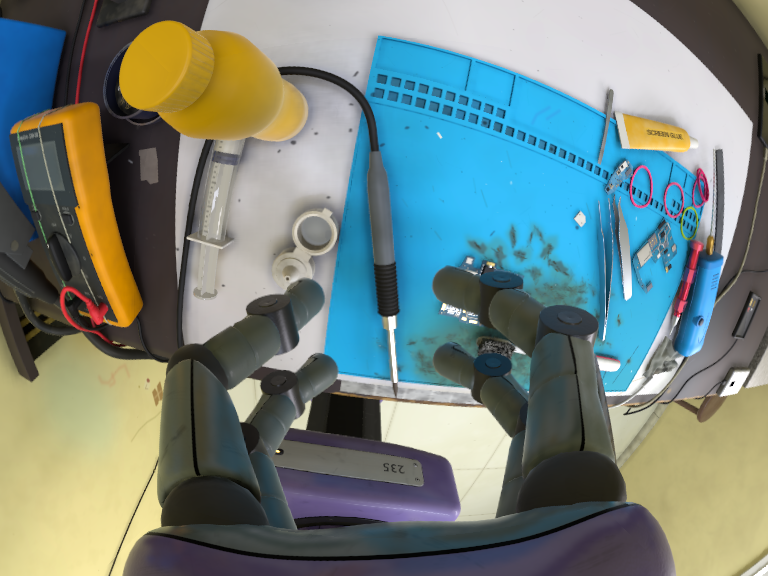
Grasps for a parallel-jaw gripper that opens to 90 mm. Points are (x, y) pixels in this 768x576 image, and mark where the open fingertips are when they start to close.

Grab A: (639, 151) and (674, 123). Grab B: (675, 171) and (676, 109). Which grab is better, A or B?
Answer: B

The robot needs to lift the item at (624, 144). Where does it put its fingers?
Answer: [[655, 109], [659, 162]]

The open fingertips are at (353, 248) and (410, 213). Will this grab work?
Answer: Yes

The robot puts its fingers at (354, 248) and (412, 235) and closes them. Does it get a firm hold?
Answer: Yes

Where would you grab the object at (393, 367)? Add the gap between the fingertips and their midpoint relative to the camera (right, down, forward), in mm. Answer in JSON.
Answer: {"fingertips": [[354, 250], [410, 234]], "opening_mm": 40, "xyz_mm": [-1, -31, 216]}

